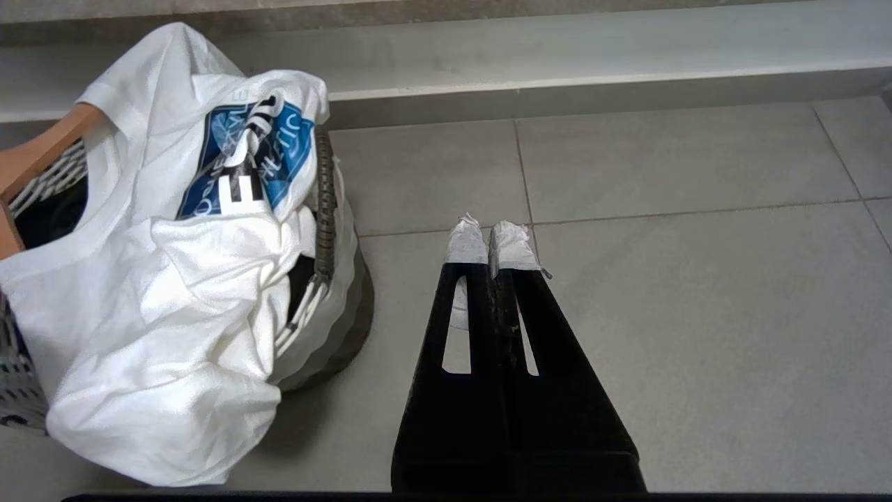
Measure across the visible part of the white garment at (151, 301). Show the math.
Actual size ~ 35.7 cm
Edges: (88, 458), (242, 76)
Size in pixels = sqrt((242 - 88)**2 + (458 - 76)**2) = 412 px
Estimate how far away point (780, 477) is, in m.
0.616
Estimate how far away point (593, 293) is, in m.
0.730
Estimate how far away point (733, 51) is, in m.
0.785
